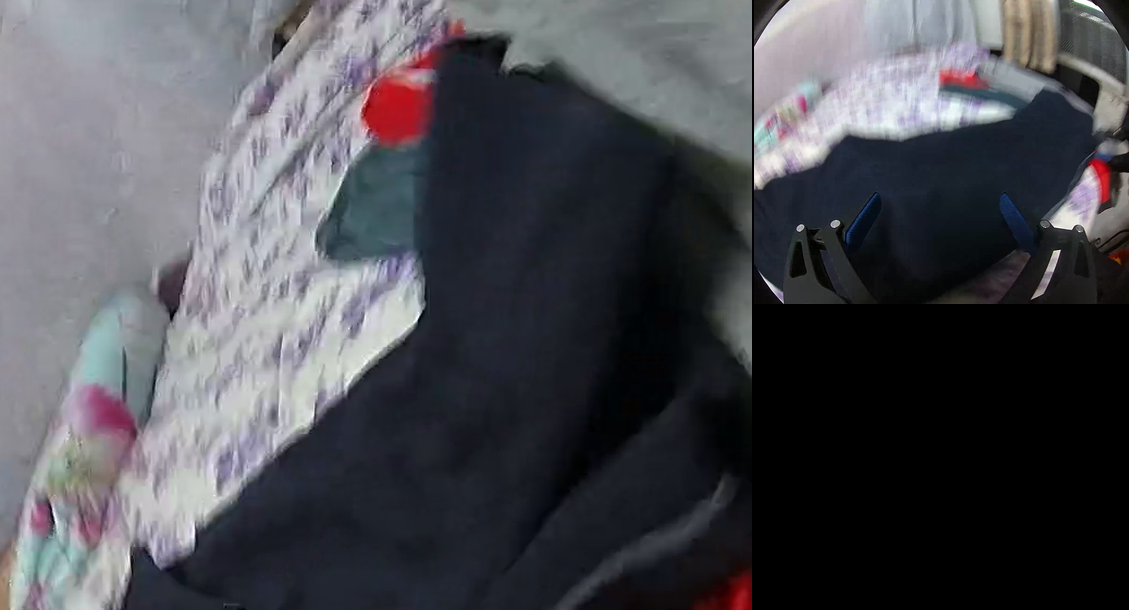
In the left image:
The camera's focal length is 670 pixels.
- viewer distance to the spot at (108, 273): 1.076 meters
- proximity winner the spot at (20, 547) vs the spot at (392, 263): the spot at (392, 263)
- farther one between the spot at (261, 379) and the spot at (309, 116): the spot at (309, 116)
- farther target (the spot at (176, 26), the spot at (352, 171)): the spot at (176, 26)
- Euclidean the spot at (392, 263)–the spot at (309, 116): 0.462 meters
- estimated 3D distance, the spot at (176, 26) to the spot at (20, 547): 0.780 meters
